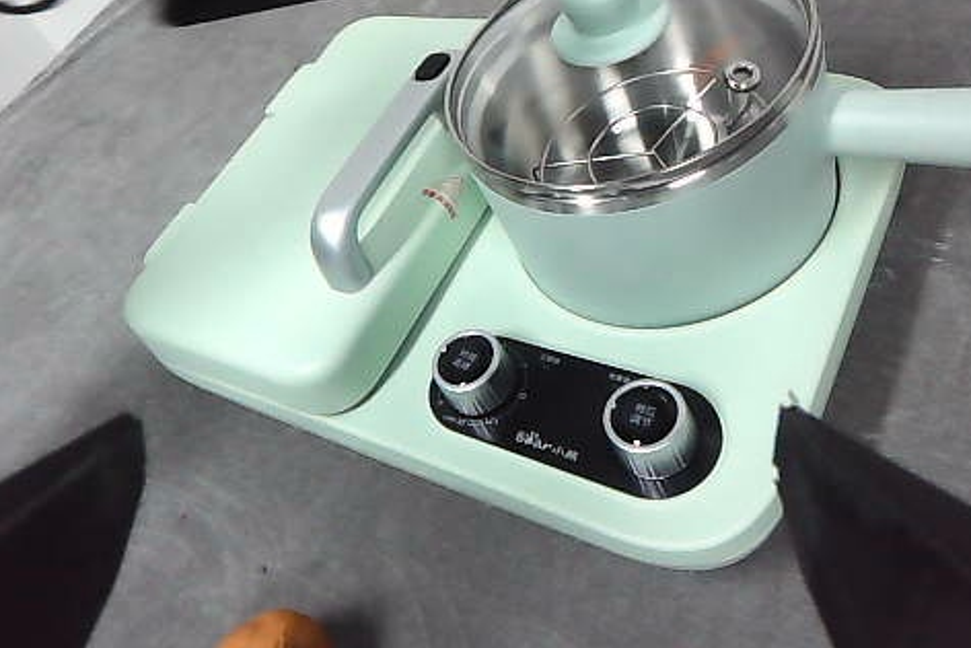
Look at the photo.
how wide the knob at (651, 428) is? Measure in cm.
Answer:
3
How far away does the lid at (640, 68) sit from the point where this was shot? Measure in cm.
Answer:
38
